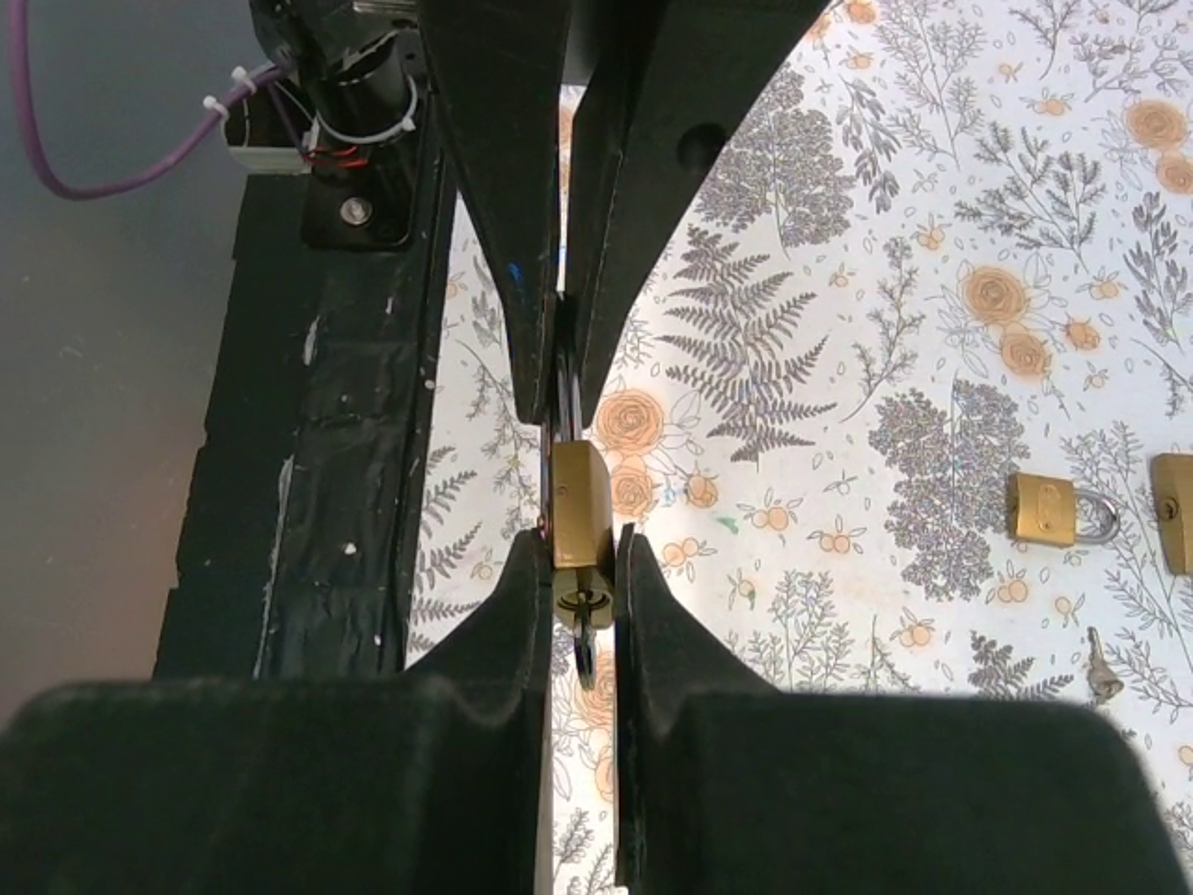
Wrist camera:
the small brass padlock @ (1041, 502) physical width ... 3.5 centimeters.
